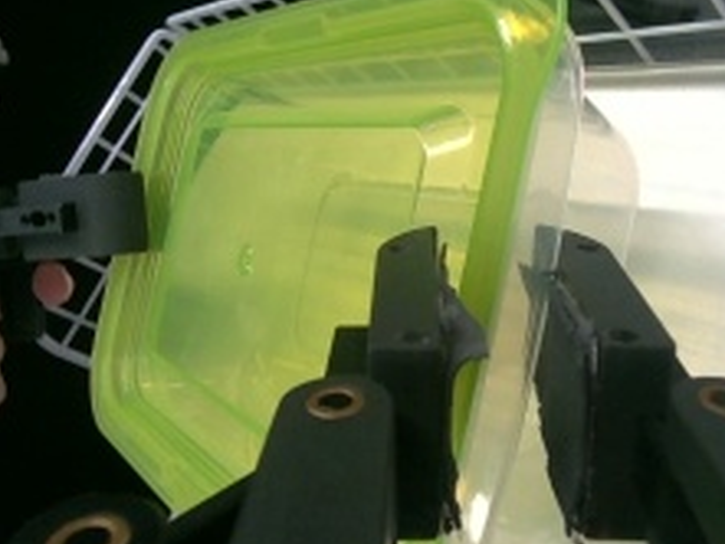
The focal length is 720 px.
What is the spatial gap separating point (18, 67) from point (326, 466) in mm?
1087

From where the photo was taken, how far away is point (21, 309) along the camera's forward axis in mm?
261

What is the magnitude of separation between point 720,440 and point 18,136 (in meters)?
1.105

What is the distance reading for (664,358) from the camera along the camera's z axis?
7.3cm

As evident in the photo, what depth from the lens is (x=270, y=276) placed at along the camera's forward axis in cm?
20.9

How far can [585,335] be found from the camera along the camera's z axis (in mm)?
78

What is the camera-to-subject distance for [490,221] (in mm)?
103

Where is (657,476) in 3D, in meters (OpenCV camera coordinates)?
(0.031, 0.021, 0.072)

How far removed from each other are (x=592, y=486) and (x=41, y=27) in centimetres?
109.9

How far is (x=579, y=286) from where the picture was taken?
8.9 cm

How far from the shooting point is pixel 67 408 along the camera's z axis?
114.7 centimetres

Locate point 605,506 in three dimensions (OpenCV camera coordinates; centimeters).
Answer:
(2.7, 2.6, 7.8)

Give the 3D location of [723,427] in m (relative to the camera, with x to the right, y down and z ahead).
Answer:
(0.033, 0.014, 0.062)

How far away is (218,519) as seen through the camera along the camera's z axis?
64mm

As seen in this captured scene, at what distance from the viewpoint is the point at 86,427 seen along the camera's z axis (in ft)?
3.842

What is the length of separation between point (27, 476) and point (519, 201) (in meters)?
1.200

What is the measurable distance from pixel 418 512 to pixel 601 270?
0.133 ft

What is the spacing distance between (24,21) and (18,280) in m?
0.883
